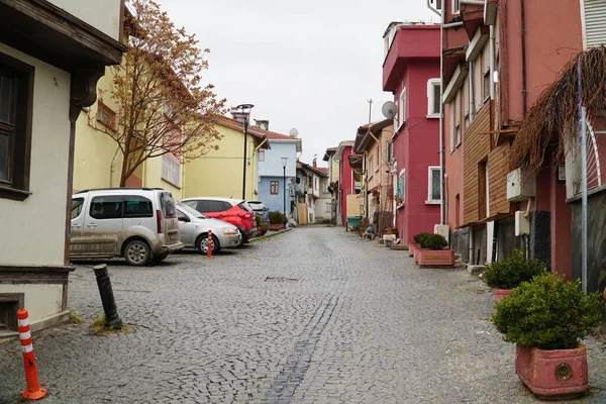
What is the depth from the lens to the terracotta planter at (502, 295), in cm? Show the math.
Edges: (494, 291), (511, 291)
True size across the view ~ 24.6 cm
Size in pixels = 511 - 494 = 17 px
Focal length ~ 720 px
Distance = focal length * true size / size in pixels = 720 * 24.6 / 17 = 1041.9 cm
